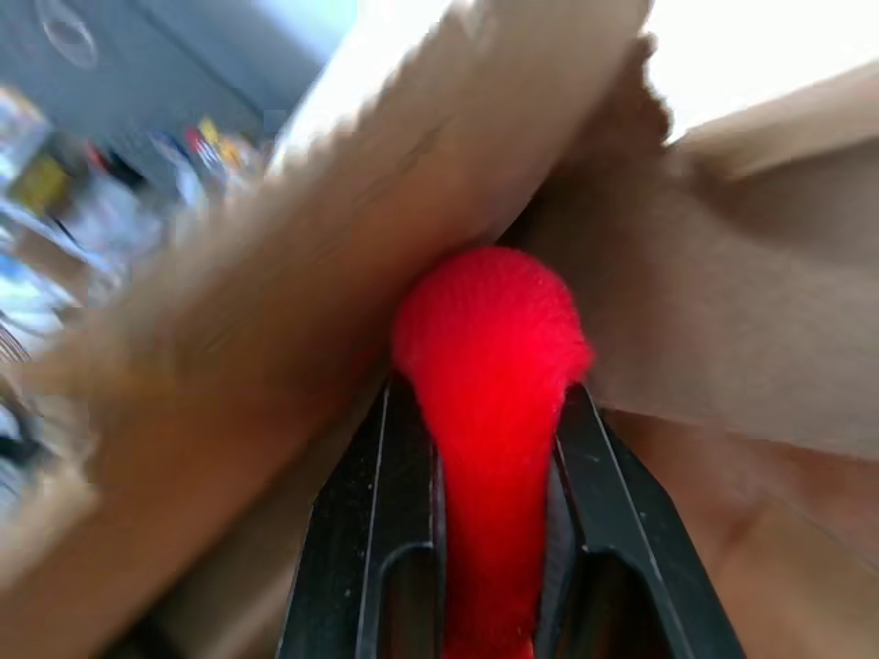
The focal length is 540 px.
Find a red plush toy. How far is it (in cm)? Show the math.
Pixel: (493, 357)
Endpoints: (474, 249), (535, 611)
Size in the image = sqrt((535 - 474)^2 + (611 - 249)^2) = 367 px
Physical size: about 4.9 cm
Distance from the camera = focal length * physical size / size in the image = 540 * 4.9 / 367 = 7.2 cm
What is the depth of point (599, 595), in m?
0.060
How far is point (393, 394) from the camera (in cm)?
7.2
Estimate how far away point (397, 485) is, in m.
0.062
